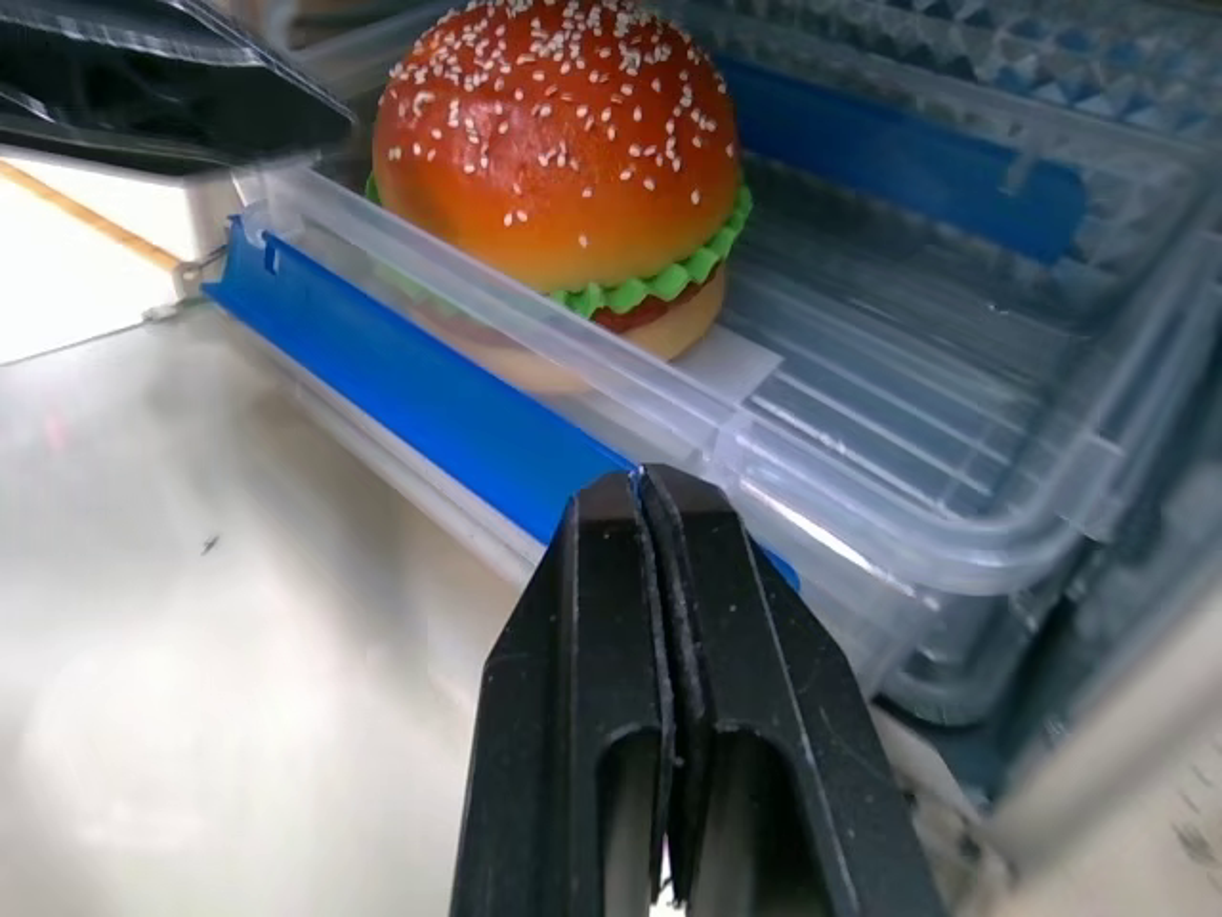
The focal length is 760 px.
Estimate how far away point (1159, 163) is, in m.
0.212
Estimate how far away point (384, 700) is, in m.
0.180
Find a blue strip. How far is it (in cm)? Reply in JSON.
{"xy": [516, 453], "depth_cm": 14.4}
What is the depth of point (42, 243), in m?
0.323
